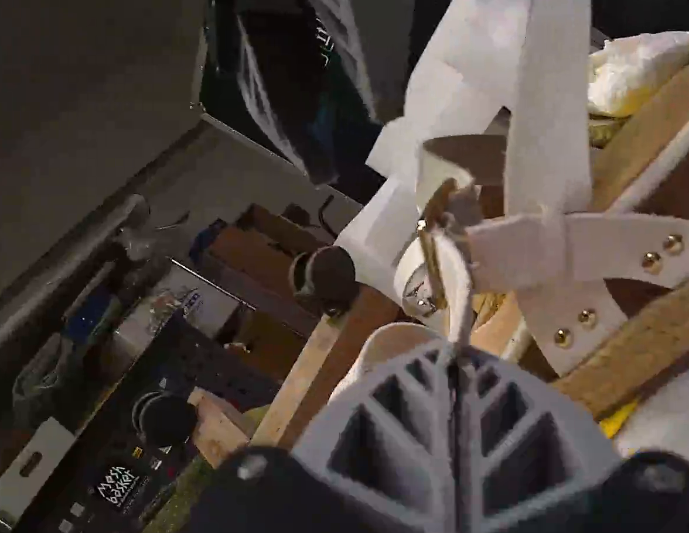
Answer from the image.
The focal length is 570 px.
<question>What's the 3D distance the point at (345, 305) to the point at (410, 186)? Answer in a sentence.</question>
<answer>The estimated distance from the point at (410, 186) to the point at (345, 305) is 76.6 cm.</answer>
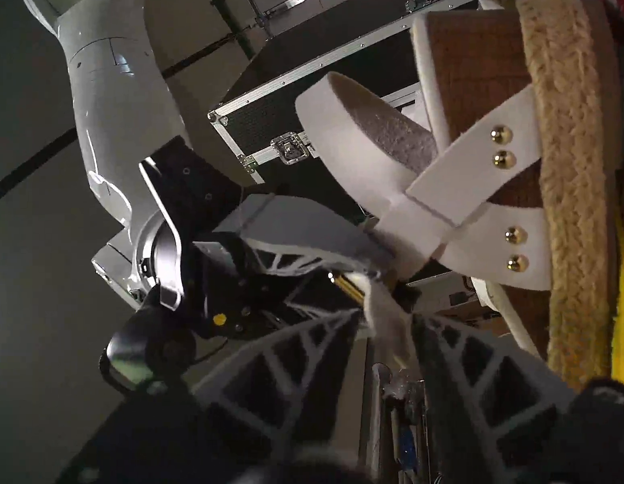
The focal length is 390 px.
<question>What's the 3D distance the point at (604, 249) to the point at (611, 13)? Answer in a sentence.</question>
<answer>The estimated distance from the point at (611, 13) to the point at (604, 249) is 7.7 cm.</answer>
